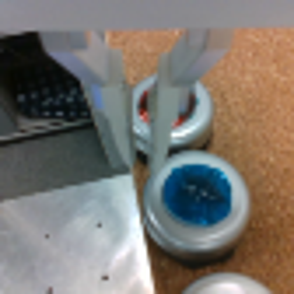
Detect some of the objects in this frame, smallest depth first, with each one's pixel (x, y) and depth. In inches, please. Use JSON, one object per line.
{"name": "round silver container", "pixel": [176, 239], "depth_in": 8.4}
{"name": "round silver container", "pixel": [197, 124], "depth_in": 10.1}
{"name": "metal plate", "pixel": [78, 239], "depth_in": 27.2}

